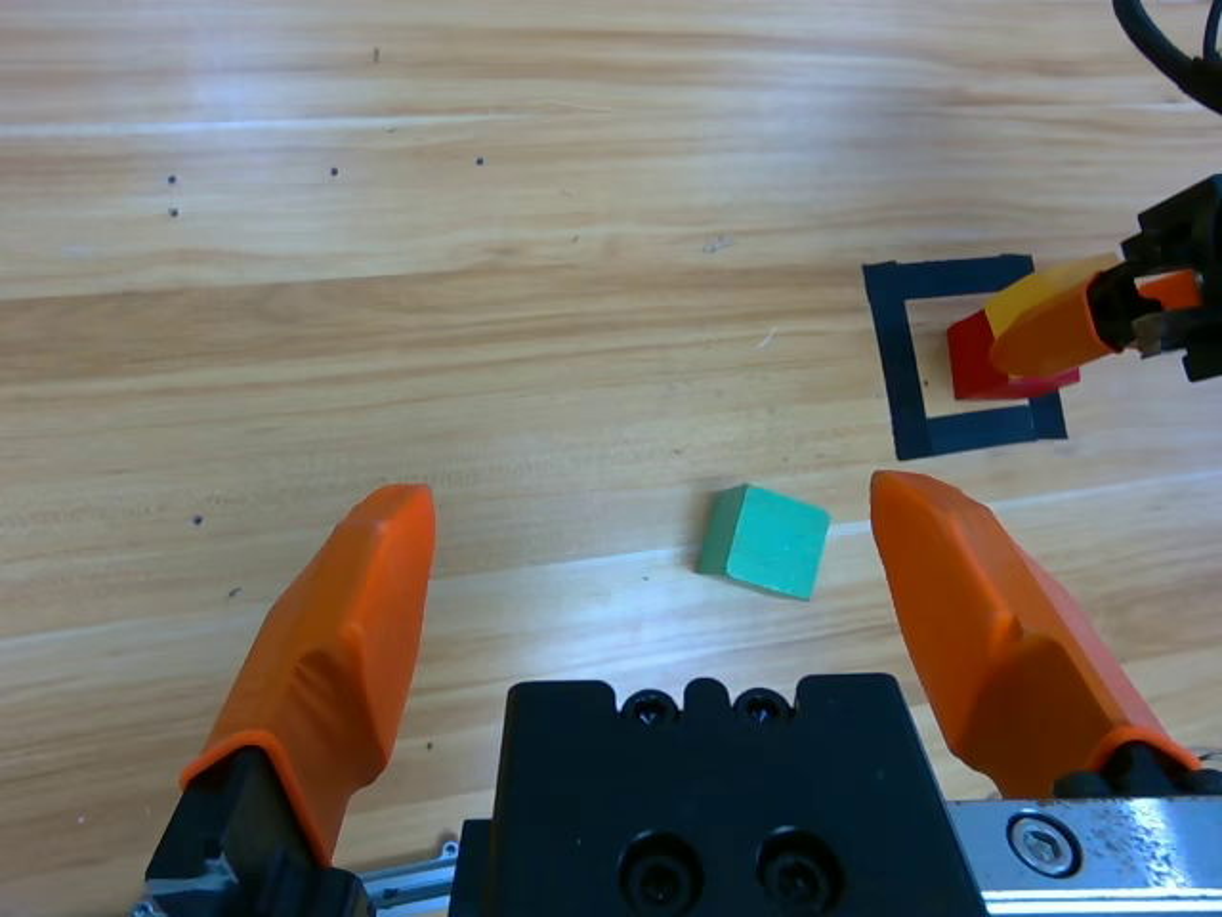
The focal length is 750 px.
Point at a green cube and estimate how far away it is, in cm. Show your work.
Location: (766, 539)
Edge pixels: (710, 524), (821, 554)
Size in the image = √((821 − 710)² + (554 − 524)²) = 115 px
Real size ≈ 5.0 cm
Depth = focal length × real size / size in the image = 750 × 5.0 / 115 = 32.6 cm
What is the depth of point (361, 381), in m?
0.334
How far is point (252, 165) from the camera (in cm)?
33.8
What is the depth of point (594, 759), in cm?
7.3
